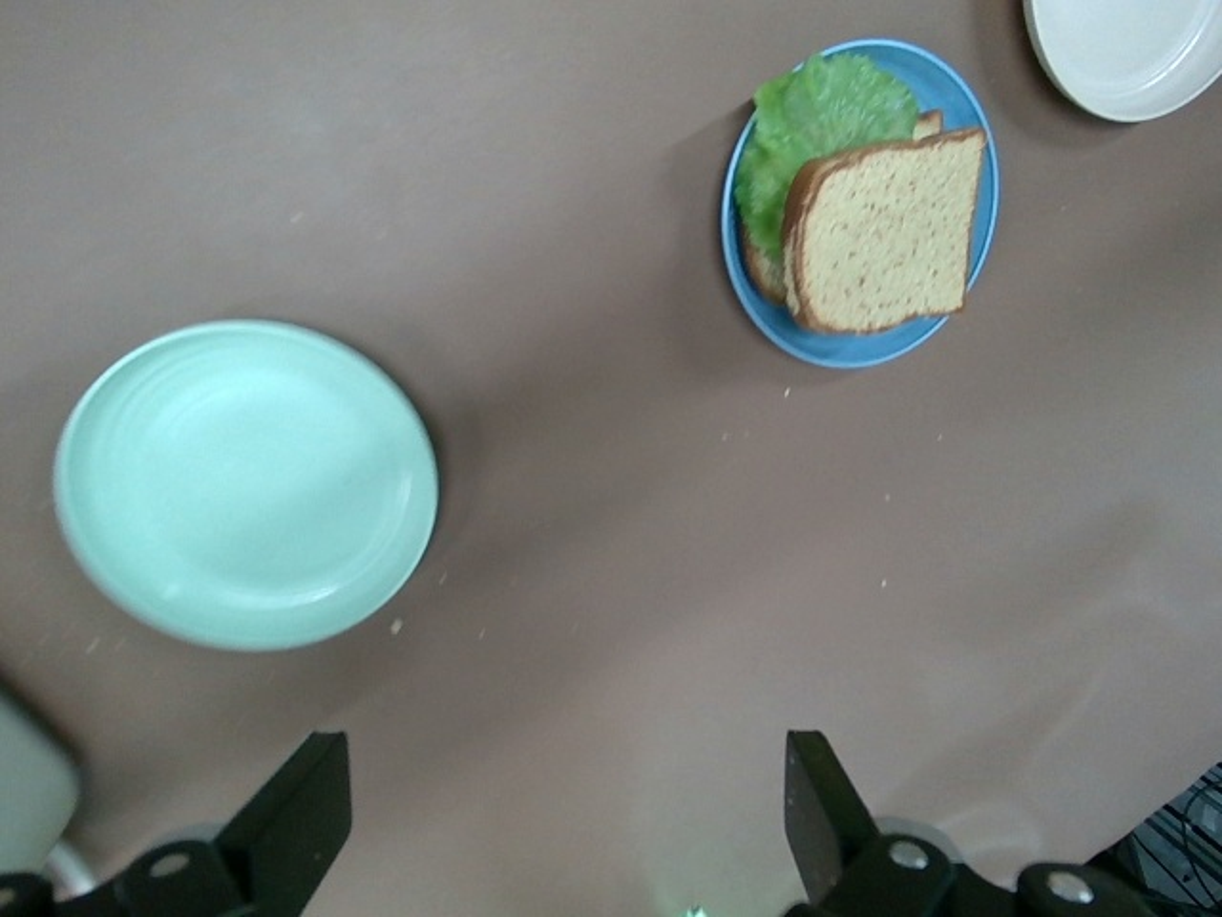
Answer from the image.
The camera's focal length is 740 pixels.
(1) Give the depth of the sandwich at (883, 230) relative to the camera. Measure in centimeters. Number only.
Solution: 43.3
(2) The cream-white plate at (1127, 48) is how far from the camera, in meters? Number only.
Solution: 0.498
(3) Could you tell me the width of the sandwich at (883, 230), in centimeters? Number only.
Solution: 14.8
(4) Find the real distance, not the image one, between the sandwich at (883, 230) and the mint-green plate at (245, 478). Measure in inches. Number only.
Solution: 15.9
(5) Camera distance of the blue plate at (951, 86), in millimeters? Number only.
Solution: 462
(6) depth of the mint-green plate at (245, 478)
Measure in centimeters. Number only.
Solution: 43.6
